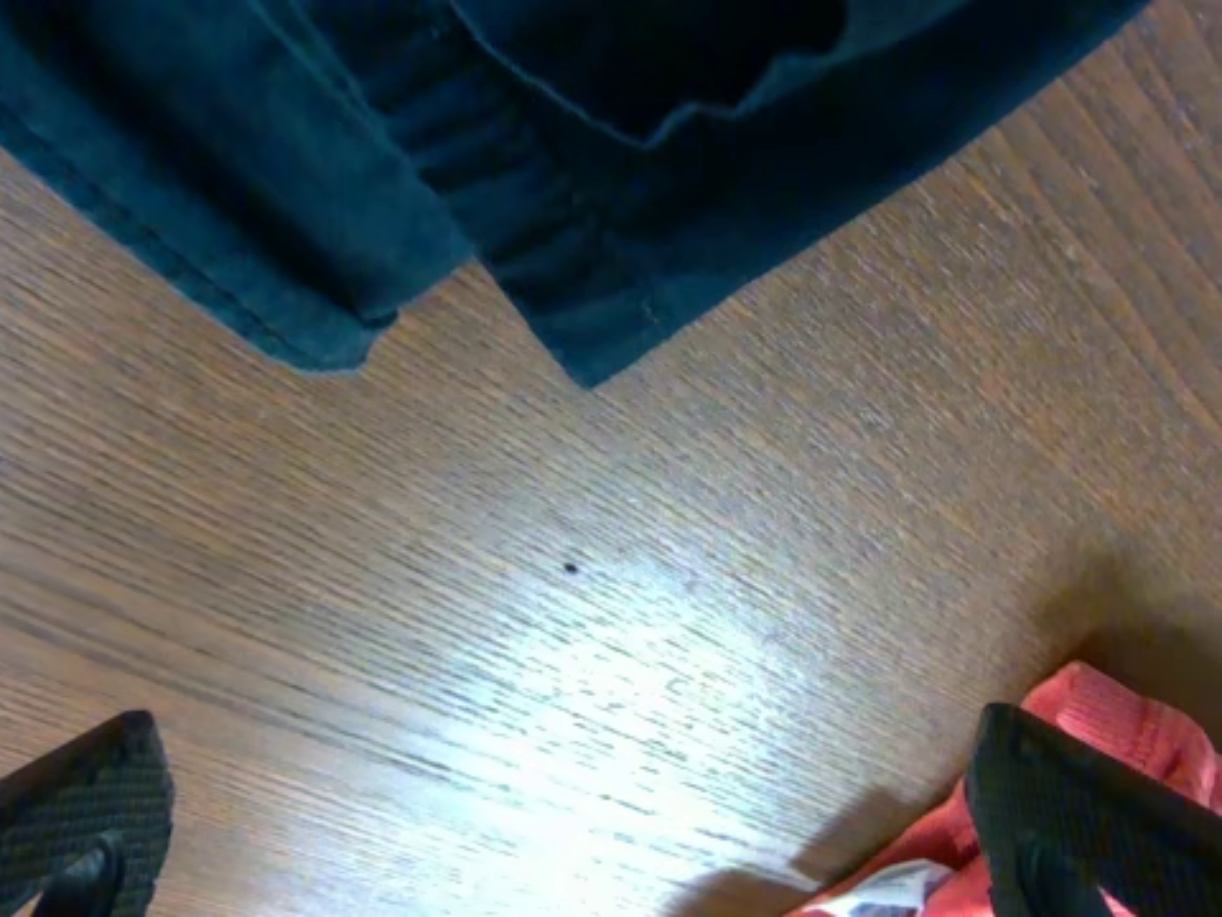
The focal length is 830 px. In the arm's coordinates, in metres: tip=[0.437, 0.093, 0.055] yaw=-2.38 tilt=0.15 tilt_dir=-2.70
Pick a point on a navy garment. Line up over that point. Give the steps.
Navy garment: pixel (314, 149)
Going straight down, the gripper lands at: (520, 477)
Offset right in the picture: about -0.024 m
Offset up in the picture: about 0.062 m
Picture right, in the arm's axes = (cos(yaw), sin(yaw)) = (cos(-2.38), sin(-2.38)) = (-0.724, -0.690)
Picture up, in the arm's axes = (-sin(yaw), cos(yaw)) = (0.690, -0.724)
Move = offset right * picture right + offset up * picture up = -0.024 * (-0.724, -0.690) + 0.062 * (0.690, -0.724) = (0.060, -0.028) m
New position = tip + move = (0.437, 0.093) + (0.060, -0.028) = (0.497, 0.065) m
Distance to move = sqrt(0.060^2 + (-0.028)^2) = 0.066 m
Lined up to begin with (within 0.02 m)? 0.066 >= 0.02, so no
